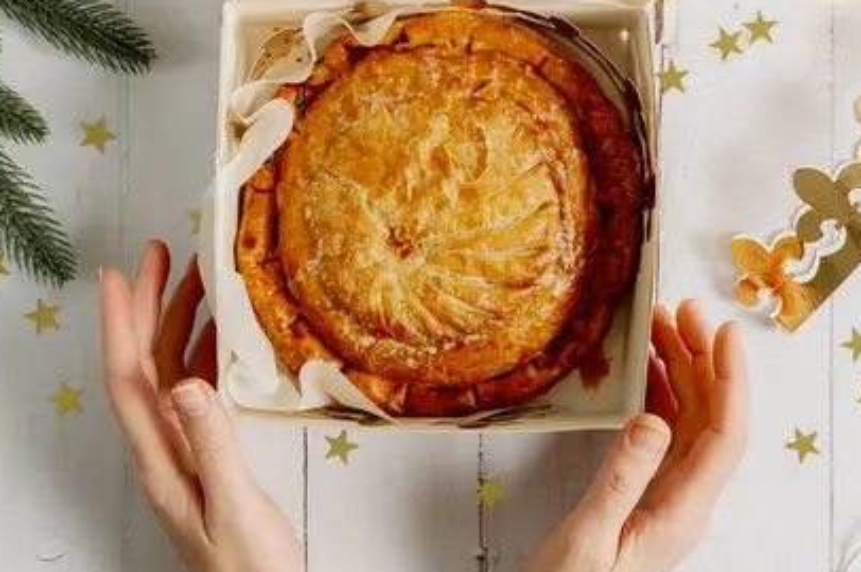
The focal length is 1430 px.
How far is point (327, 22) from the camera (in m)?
0.708
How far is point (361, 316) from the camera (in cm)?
70.1
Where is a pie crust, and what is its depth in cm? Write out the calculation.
Position in the image: (444, 215)
Edges: (287, 367), (588, 75)
Apparent span = sqrt((588 - 287)**2 + (367 - 75)**2) = 419 px
Actual span ~ 20.5 cm
Depth = focal length * actual span / apparent span = 1430 * 20.5 / 419 = 70.0 cm
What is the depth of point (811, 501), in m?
0.788
